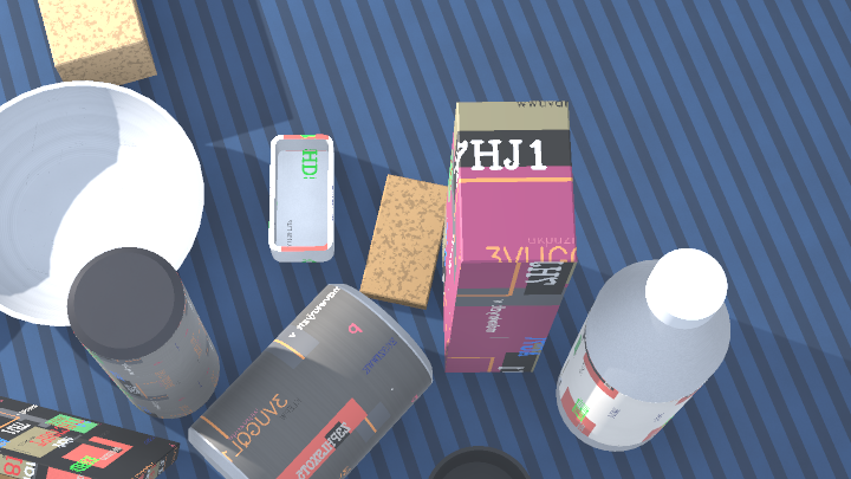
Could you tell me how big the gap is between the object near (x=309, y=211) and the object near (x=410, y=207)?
~2.0 cm
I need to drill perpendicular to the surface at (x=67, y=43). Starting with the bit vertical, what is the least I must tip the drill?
~0°
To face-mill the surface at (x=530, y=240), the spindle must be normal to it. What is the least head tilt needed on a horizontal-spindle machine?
~90°
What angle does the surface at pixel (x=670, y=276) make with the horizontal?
~0°
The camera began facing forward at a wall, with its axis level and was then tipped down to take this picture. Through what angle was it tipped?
~70°
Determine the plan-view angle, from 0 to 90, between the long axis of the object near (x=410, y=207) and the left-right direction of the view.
~78°
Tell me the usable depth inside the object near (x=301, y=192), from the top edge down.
~1.6 cm
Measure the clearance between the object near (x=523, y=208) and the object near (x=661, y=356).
~1.4 cm
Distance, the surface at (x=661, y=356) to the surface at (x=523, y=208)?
~8.6 cm
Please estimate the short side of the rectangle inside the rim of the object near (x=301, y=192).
~3.0 cm
